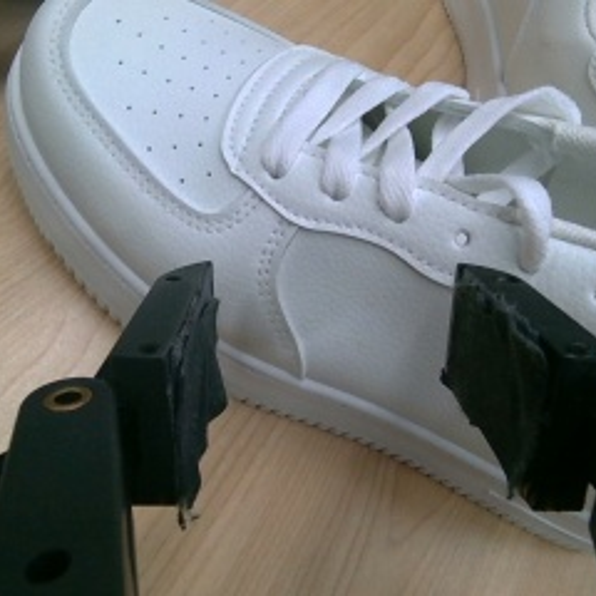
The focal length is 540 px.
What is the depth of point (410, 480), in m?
0.19
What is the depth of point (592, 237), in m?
0.11
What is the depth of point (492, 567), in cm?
18.4
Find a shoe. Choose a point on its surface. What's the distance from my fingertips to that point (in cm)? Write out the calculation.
Where the fingertips would meet: pixel (329, 328), depth ~ 11.2 cm
Shoe: pixel (212, 147), depth ~ 14.5 cm
Ahead = object depth - fingertip depth = 14.5 - 11.2 = 3.3 cm
Right of the fingertips ~ -2.8 cm
Down from the fingertips ~ -4.7 cm
Total distance = sqrt(ahead**2 + right**2 + down**2) = sqrt(3.3**2 + (-2.8)**2 + (-4.7)**2) = 6.4 cm
